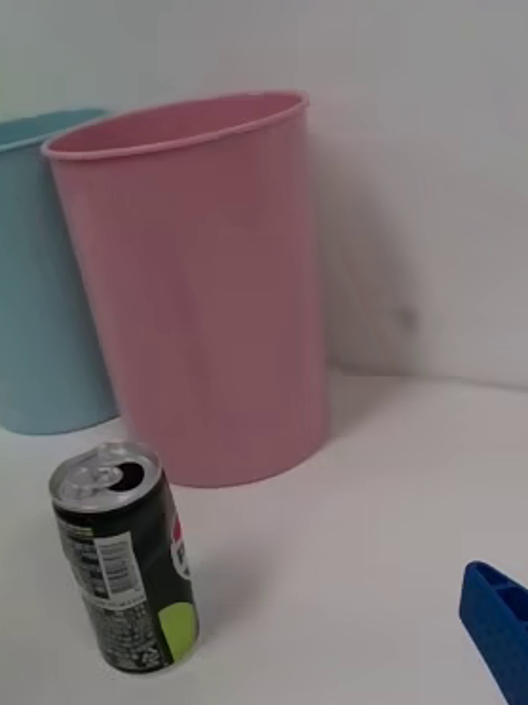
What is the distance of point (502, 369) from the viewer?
1.805 ft

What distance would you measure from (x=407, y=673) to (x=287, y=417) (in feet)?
0.593

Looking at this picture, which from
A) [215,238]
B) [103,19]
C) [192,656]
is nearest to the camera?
[192,656]

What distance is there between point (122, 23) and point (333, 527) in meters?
0.405

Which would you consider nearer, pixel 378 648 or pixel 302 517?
pixel 378 648

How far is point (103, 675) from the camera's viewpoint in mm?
355

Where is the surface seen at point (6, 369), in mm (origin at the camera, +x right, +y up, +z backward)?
(-195, -13, -550)

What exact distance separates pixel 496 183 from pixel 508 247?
44 mm

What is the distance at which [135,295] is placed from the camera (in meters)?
0.431

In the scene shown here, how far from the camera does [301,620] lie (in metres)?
0.375

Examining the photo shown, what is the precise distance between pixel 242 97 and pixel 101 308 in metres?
0.175

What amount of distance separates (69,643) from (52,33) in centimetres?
47.7

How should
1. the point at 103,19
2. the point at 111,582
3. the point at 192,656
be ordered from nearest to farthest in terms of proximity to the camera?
the point at 111,582 < the point at 192,656 < the point at 103,19

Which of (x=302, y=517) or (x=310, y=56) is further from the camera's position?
(x=310, y=56)

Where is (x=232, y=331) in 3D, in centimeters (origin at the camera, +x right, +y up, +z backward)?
(-1.9, 1.2, -43.9)

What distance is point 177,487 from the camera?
1.611ft

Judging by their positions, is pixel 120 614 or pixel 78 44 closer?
pixel 120 614

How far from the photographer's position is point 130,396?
480mm

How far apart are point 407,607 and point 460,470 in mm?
122

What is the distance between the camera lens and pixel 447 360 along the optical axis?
0.567 meters

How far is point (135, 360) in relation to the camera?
0.457m

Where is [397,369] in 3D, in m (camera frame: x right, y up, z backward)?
(0.101, -0.014, -0.588)

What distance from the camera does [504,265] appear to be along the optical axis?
518 mm
